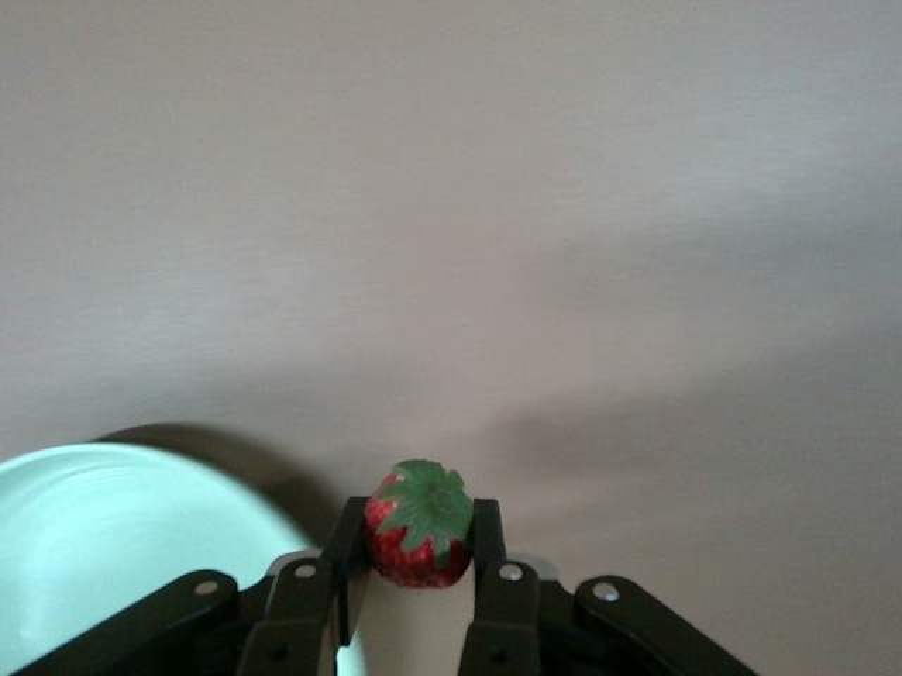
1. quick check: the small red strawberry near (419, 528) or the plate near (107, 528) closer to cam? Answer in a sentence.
In the comparison between the small red strawberry near (419, 528) and the plate near (107, 528), the closer to the camera is the small red strawberry.
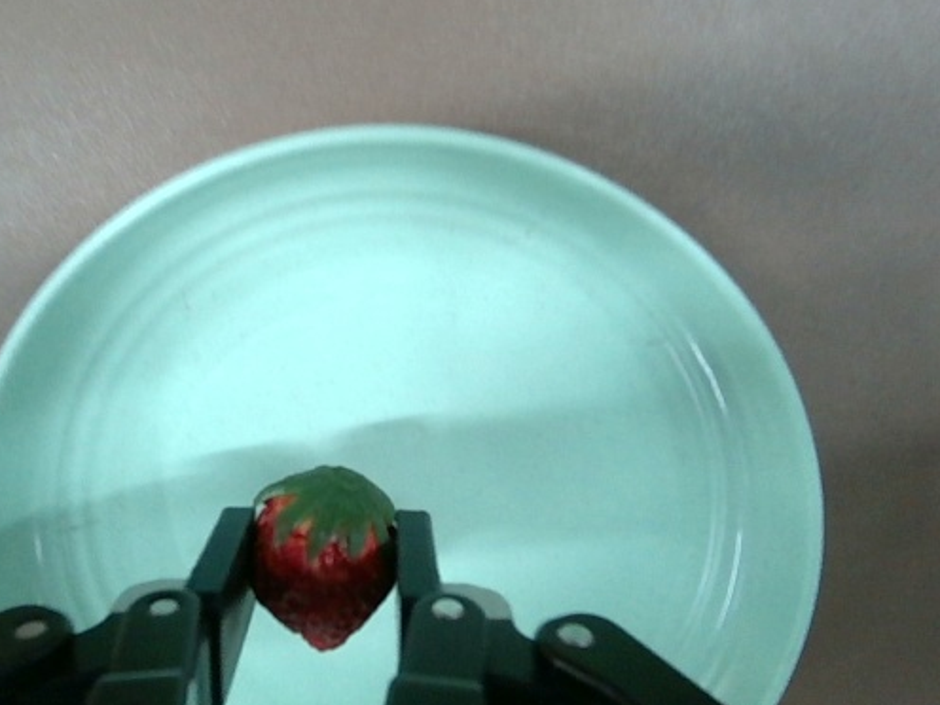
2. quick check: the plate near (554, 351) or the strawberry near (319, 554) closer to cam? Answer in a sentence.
In the comparison between the plate near (554, 351) and the strawberry near (319, 554), the closer to the camera is the strawberry.
